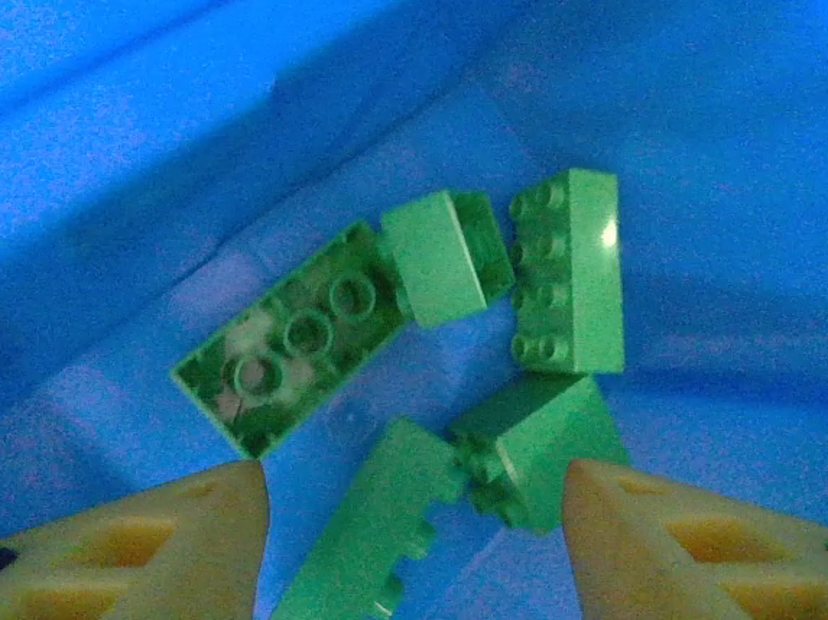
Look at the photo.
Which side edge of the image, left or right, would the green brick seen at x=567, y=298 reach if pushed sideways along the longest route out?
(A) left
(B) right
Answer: A
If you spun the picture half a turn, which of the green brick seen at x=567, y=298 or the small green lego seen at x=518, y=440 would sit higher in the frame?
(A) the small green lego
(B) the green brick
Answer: A
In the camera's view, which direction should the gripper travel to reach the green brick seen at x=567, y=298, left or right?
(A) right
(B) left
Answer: A
